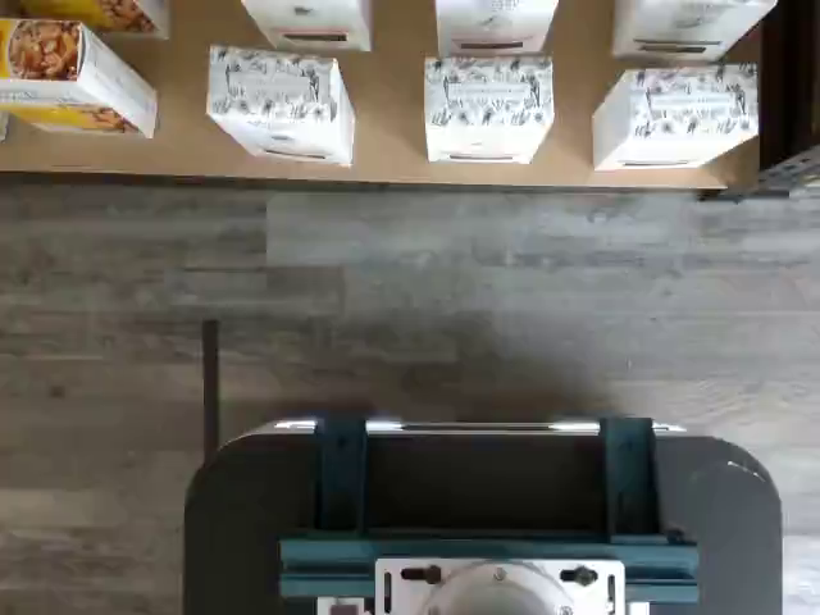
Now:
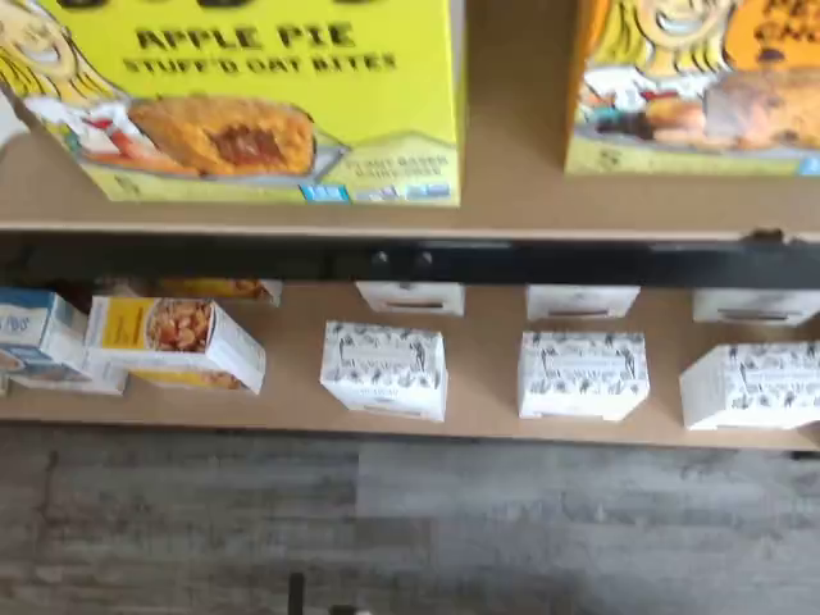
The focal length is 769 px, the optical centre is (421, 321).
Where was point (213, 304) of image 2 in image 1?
[81, 26]
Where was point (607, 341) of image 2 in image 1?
[514, 66]
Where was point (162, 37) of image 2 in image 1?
out of view
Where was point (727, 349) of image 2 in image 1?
[635, 73]
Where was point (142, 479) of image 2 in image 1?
[41, 232]
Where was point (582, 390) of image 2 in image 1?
[485, 120]
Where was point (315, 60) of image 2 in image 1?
out of view
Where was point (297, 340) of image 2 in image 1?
[191, 78]
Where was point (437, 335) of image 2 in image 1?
[332, 61]
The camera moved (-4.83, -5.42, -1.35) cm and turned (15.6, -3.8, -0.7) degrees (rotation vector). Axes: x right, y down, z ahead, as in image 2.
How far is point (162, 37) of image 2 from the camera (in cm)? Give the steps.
Match in image 1: out of view, so can't triangulate
Depth by eye ≈ 23.3 cm
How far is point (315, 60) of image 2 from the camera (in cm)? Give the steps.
Match in image 1: out of view, so can't triangulate
Depth by eye ≈ 24.0 cm
